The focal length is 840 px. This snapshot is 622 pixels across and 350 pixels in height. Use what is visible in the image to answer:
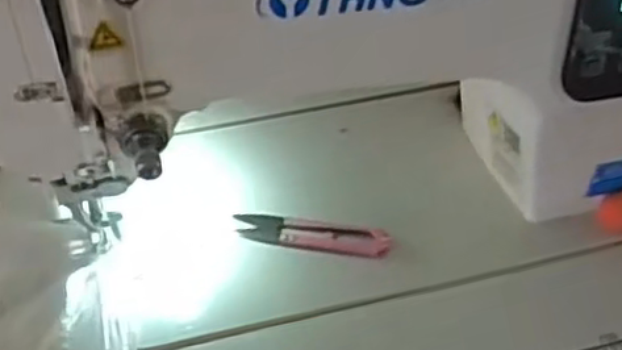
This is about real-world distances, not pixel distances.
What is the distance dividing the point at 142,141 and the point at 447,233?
0.245m

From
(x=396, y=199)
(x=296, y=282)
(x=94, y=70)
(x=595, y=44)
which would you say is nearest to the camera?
(x=94, y=70)

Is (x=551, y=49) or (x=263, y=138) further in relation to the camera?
(x=263, y=138)

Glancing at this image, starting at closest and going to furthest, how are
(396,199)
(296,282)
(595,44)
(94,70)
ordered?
1. (94,70)
2. (595,44)
3. (296,282)
4. (396,199)

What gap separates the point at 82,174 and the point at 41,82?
0.072 metres

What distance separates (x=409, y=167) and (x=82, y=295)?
0.806 feet

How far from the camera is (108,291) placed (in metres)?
0.503

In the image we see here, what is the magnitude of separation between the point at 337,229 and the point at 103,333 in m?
0.159

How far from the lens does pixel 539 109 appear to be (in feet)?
1.539

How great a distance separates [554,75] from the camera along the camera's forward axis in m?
0.447

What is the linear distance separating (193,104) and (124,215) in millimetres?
146

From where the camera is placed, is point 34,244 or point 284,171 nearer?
point 34,244

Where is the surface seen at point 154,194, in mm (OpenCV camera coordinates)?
(-104, 13, 559)

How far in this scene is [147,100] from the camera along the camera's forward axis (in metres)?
0.411

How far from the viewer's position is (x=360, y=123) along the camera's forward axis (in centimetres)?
60.9

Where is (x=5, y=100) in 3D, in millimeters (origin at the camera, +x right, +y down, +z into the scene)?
(-143, -34, 395)

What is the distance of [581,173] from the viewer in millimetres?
523

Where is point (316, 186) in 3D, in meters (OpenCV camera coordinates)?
(0.004, 0.009, 0.601)

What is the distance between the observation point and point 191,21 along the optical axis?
39.2 centimetres

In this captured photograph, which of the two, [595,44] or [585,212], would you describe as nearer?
[595,44]

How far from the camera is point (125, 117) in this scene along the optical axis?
41.2 cm

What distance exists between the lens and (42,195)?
1.730 feet

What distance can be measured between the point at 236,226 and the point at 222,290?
47mm
